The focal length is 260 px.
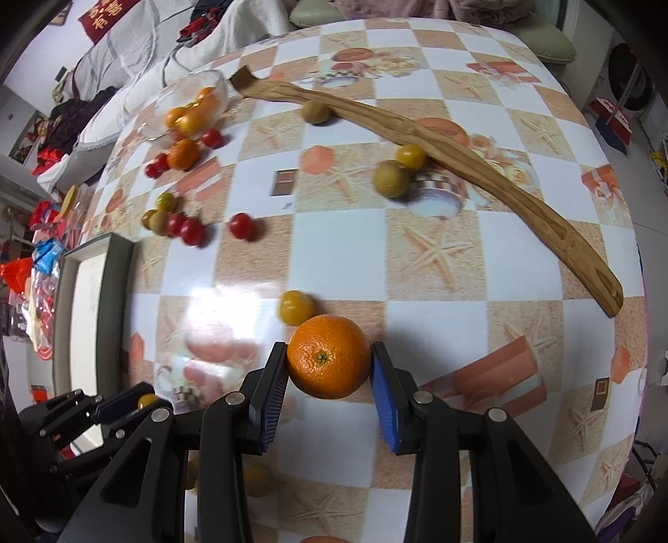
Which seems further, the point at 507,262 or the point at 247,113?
the point at 247,113

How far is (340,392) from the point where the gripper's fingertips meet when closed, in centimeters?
3.0

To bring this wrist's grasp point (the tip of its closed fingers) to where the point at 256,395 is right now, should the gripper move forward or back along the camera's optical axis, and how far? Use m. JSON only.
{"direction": "back", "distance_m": 0.051}

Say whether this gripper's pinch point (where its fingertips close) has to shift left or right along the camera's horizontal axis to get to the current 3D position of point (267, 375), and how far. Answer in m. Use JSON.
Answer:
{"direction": "left", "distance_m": 0.024}

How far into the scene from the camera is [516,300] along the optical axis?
134mm

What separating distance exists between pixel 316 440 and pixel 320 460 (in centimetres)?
1.6

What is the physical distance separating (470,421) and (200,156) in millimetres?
313

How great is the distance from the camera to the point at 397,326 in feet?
0.49

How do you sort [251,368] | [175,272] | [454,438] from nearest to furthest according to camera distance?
[454,438]
[251,368]
[175,272]

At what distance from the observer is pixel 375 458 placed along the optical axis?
0.14 metres

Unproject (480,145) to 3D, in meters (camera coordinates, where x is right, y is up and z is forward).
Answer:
(0.126, 0.115, 0.161)

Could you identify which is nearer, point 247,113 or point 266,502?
point 266,502

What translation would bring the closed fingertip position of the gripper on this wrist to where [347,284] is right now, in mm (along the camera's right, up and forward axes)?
(12, 37, 35)

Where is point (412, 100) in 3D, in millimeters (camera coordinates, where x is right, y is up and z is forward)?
(80, 174, 186)

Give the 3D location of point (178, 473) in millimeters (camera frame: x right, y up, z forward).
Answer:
(-44, -55, 50)

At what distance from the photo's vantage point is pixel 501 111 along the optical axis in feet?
0.53

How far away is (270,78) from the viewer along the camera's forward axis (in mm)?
244

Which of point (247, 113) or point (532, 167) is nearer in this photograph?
point (532, 167)

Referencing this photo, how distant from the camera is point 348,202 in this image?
177 mm

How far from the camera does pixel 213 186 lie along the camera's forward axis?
0.707ft

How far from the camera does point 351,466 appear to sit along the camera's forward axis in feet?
0.45

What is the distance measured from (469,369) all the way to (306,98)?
10.58 inches

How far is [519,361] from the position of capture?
0.411 ft

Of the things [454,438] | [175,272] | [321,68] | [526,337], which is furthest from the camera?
[321,68]

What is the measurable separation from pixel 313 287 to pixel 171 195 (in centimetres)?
17.9

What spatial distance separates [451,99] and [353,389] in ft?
0.84

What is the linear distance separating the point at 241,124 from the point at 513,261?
0.29 metres
